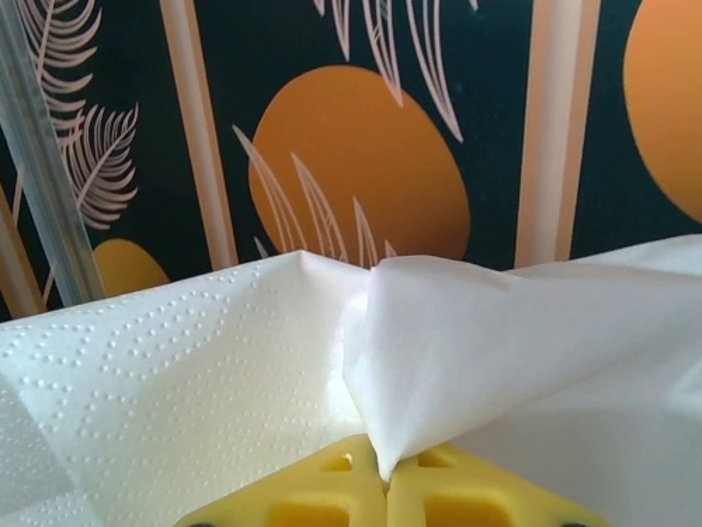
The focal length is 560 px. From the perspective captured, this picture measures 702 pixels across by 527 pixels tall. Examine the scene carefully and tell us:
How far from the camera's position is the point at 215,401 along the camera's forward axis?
126 millimetres

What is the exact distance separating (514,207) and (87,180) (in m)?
0.526

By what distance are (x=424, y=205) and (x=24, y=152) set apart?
50.3 cm

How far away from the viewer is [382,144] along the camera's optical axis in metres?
0.475

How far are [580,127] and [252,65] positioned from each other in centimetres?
29.1

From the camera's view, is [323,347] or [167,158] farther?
[167,158]

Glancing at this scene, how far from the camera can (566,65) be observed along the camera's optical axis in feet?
1.240

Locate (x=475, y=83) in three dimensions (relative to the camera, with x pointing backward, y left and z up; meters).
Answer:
(-0.415, -0.094, 0.136)

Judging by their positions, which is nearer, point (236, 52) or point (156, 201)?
point (236, 52)

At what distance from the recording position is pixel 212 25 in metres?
0.508

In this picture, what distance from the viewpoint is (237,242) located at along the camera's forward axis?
61.5 centimetres

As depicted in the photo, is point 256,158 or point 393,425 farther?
point 256,158

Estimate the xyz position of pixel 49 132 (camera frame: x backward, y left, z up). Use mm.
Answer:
(-681, 364, 158)

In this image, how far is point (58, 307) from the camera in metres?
0.773

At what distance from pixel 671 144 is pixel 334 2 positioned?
27.5 cm

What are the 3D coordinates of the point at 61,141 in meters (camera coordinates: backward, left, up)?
(-0.688, 0.354, 0.150)

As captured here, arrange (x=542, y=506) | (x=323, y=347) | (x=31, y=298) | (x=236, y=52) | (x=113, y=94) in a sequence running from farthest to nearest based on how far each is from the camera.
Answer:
(x=31, y=298) → (x=113, y=94) → (x=236, y=52) → (x=323, y=347) → (x=542, y=506)

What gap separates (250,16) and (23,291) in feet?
1.586

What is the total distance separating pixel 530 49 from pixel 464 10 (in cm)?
5.6

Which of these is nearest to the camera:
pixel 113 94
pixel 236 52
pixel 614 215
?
pixel 614 215

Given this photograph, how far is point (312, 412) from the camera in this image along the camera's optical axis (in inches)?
5.03

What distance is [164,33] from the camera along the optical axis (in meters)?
0.539

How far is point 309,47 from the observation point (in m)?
0.470
